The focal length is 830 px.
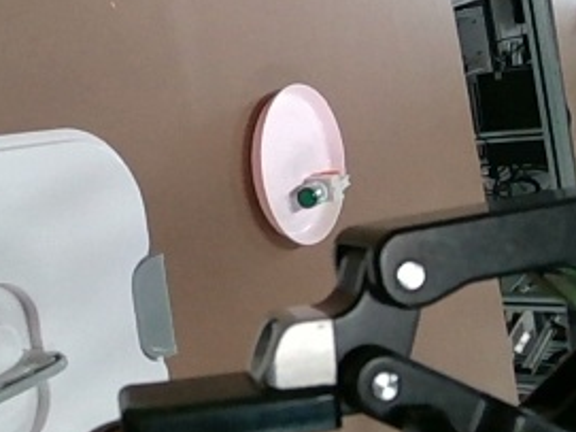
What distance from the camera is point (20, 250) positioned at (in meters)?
0.434

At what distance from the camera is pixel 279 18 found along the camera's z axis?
37.35 inches

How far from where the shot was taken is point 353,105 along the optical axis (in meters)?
1.102

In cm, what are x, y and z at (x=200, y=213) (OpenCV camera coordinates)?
(-8.7, -0.3, 81.5)

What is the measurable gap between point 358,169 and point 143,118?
41.9 centimetres

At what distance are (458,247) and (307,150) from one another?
2.636 feet

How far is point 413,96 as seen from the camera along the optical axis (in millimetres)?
1267

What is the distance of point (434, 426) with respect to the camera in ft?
0.471

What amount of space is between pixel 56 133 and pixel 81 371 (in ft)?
0.447

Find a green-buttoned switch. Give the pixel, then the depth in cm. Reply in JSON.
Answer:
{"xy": [315, 192], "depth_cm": 97.2}

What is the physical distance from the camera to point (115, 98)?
714mm

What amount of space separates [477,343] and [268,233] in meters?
0.654

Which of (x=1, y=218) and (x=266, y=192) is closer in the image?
(x=1, y=218)

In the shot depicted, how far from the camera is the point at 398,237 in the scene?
0.556ft

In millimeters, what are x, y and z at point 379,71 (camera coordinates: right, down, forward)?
(128, -206, 1170)

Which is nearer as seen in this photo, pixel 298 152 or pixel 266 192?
pixel 266 192

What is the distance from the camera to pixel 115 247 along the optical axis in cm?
49.3
